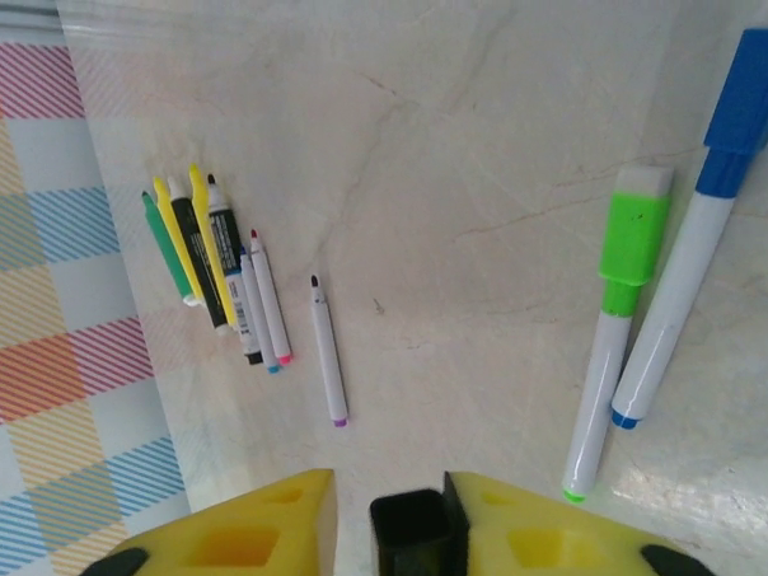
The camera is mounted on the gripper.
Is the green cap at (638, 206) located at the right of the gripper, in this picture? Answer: yes
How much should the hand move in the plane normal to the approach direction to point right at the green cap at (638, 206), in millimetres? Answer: right by 65, then up by 38
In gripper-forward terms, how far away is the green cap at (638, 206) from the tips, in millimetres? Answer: 61
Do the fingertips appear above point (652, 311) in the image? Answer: no
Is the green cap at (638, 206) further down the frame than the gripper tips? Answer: no
